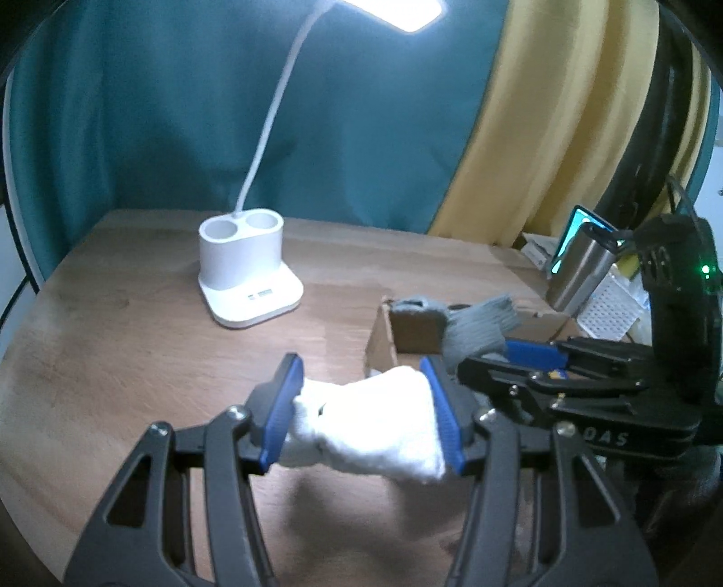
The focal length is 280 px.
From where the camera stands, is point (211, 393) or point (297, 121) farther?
point (297, 121)

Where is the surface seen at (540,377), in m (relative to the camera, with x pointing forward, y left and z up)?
(0.110, -0.087, -0.040)

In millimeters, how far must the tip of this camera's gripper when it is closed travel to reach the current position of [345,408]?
38

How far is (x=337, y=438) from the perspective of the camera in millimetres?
86

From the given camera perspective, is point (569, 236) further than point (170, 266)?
Yes

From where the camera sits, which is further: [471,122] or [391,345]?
[471,122]

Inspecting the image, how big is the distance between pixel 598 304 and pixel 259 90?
619 millimetres

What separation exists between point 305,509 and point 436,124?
1.563 ft

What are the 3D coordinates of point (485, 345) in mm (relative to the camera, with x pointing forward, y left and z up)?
(153, -75, -30)

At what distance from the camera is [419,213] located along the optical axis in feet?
1.549

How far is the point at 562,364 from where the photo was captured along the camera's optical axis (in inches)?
5.68

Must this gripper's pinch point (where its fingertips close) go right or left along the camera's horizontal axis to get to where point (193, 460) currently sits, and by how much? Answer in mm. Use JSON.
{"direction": "left", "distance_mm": 50}

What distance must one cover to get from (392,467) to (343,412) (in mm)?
27

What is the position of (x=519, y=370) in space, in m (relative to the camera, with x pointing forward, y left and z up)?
(0.125, -0.084, -0.040)

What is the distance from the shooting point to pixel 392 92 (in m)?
0.305

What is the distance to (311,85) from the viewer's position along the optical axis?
0.929 ft

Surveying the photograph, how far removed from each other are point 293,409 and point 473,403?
6.5 cm

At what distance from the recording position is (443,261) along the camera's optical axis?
443 millimetres

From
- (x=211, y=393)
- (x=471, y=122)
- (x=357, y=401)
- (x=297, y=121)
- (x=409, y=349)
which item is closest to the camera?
(x=357, y=401)

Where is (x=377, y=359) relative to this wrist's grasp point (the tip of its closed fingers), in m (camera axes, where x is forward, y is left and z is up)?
(0.084, -0.013, -0.016)

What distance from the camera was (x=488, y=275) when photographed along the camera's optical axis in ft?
1.462

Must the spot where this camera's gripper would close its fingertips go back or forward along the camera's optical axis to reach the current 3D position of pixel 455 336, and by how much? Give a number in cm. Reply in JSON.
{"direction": "forward", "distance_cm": 3.1}

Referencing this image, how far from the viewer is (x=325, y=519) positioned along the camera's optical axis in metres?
0.142

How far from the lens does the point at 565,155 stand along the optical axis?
0.450 metres

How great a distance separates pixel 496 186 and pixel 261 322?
17.44 inches

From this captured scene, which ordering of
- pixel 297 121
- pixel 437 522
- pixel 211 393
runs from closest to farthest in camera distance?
pixel 437 522, pixel 211 393, pixel 297 121

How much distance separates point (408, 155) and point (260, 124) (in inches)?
8.88
